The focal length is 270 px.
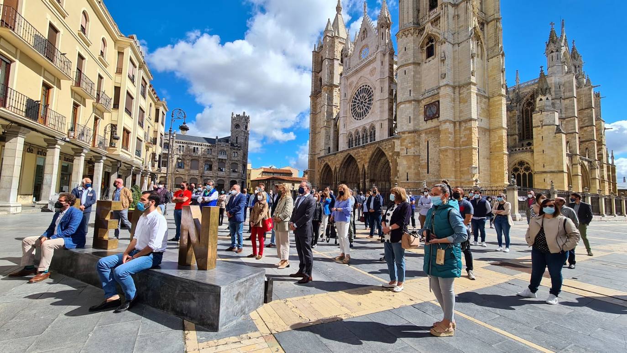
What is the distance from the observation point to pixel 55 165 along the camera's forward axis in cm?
1260

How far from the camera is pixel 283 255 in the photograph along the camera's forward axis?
5555 mm

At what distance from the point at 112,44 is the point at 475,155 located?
2754 cm

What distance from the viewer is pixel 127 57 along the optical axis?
62.1 feet

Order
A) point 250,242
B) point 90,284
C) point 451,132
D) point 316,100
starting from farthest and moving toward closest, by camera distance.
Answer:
1. point 316,100
2. point 451,132
3. point 250,242
4. point 90,284

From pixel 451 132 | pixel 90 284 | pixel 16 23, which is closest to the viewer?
pixel 90 284

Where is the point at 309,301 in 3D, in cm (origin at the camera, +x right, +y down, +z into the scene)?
(-6, 172, 375)

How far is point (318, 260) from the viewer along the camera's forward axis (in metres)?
6.18

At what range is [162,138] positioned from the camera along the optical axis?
35062 mm

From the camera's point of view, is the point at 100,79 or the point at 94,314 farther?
the point at 100,79

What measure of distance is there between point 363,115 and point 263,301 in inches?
1230

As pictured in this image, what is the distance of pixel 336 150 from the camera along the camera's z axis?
37.5m

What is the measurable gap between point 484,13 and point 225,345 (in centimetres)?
3344

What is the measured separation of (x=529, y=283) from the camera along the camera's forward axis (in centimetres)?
469

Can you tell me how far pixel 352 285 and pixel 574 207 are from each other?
797 cm

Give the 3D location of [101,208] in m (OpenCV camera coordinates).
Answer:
(-3.63, 0.55, 4.68)

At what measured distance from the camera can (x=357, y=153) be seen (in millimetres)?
31547

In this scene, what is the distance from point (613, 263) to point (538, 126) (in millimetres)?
26519

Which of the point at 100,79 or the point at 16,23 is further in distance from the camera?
the point at 100,79

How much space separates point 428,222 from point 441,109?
75.9 ft

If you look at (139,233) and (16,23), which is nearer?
(139,233)

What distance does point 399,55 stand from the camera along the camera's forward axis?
89.8 ft

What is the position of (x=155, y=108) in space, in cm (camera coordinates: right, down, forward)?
(-1753, -749, 3020)
